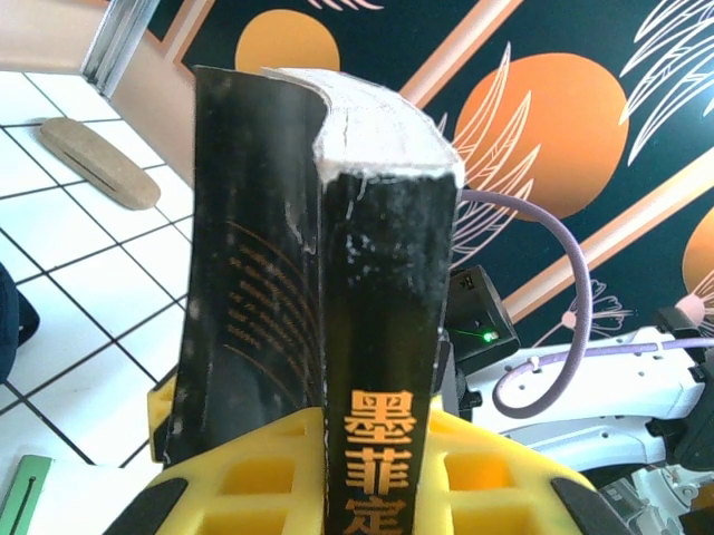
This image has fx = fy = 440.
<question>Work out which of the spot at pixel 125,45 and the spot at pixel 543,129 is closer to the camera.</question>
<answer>When the spot at pixel 125,45 and the spot at pixel 543,129 are compared by distance to the camera, the closer is the spot at pixel 543,129.</answer>
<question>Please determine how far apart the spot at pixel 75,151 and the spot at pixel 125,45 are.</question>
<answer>The straight-line distance between the spot at pixel 75,151 and the spot at pixel 125,45 is 0.296 m.</answer>
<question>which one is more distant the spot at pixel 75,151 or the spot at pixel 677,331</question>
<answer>Comparing the spot at pixel 75,151 with the spot at pixel 677,331, the object at greater depth is the spot at pixel 75,151.</answer>
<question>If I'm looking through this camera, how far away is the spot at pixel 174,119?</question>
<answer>The estimated depth of the spot at pixel 174,119 from the camera is 0.774 m.</answer>
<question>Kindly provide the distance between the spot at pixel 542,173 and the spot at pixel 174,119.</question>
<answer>A straight line from the spot at pixel 542,173 to the spot at pixel 174,119 would be 0.619 m long.</answer>
